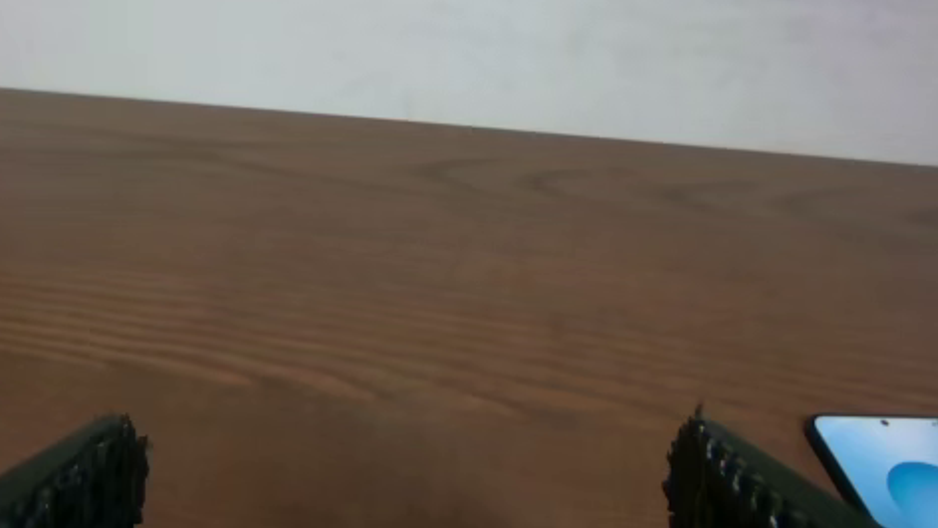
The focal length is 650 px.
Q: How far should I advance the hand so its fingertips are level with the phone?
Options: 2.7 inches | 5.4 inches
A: 5.4 inches
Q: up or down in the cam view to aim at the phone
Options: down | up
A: down
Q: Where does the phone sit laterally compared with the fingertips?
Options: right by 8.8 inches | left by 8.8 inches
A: right by 8.8 inches
